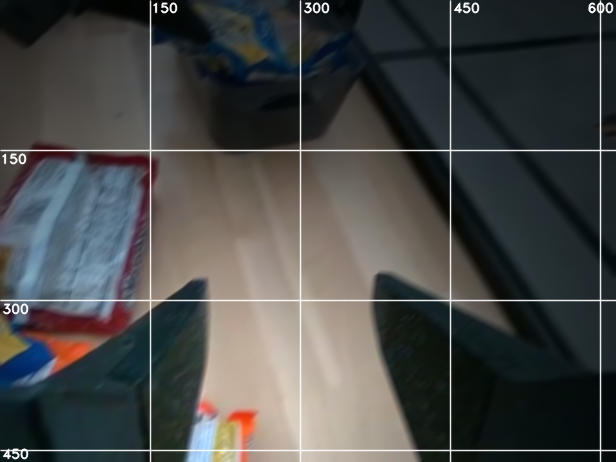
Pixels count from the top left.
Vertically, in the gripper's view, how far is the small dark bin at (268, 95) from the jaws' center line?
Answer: up 3.8 cm
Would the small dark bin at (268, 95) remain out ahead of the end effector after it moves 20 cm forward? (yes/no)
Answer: yes
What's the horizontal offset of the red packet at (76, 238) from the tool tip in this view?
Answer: left 13.2 cm
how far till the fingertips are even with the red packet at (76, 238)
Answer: 17.3 cm
